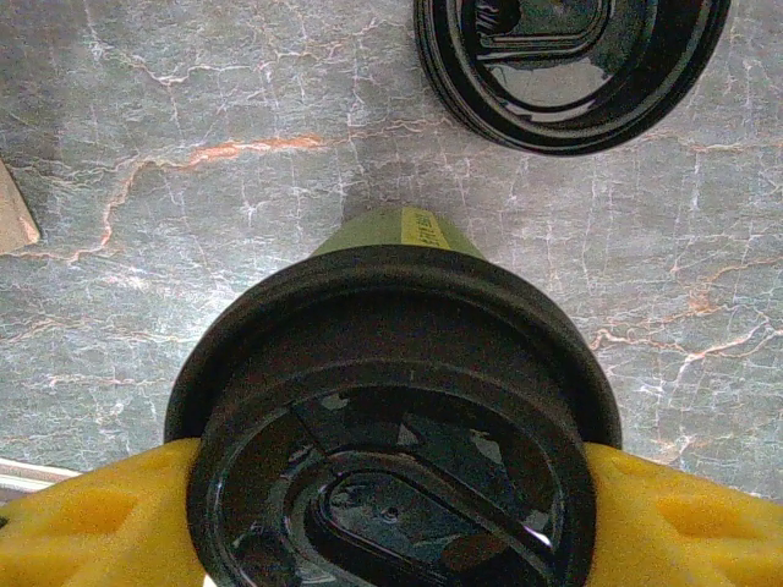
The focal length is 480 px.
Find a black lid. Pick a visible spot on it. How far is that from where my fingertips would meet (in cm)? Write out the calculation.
Where the fingertips would meet: at (398, 469), depth ≈ 9.3 cm
Black lid: at (545, 76), depth ≈ 15.8 cm
Ahead = object depth − fingertip depth = 15.8 − 9.3 = 6.5 cm
Right of the fingertips ≈ 4.9 cm
Down from the fingertips ≈ -10.6 cm
Straight-line distance = √(ahead² + right² + down²) = √(6.5² + 4.9² + (-10.6)²) = 13.4 cm
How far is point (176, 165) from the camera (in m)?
0.193
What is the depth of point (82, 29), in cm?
17.5
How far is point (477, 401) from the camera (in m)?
0.069
